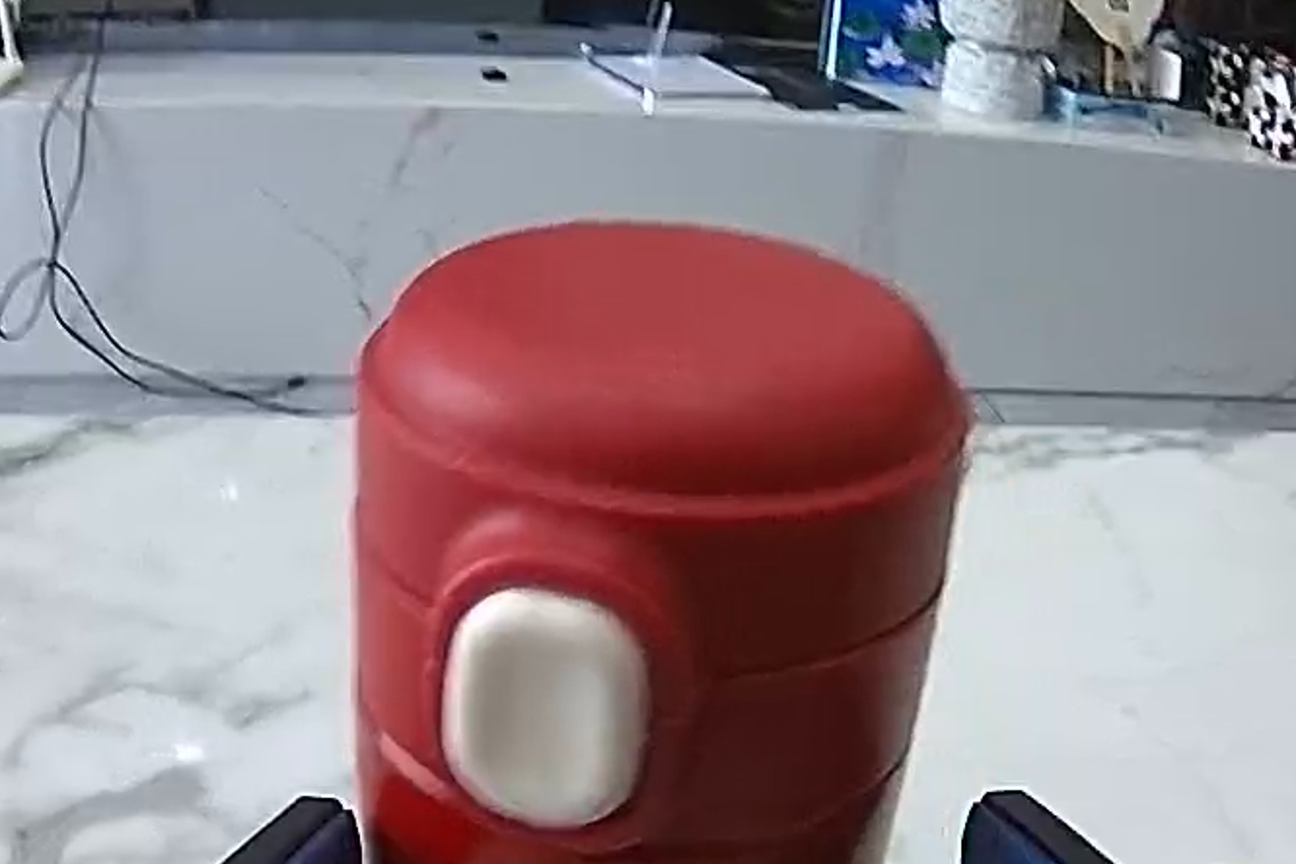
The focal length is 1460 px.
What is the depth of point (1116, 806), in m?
0.362
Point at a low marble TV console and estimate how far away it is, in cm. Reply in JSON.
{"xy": [469, 191], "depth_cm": 149.2}
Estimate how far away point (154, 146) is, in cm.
141.2
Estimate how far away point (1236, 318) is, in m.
1.688
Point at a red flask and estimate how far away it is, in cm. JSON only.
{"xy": [645, 541], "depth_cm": 11.4}
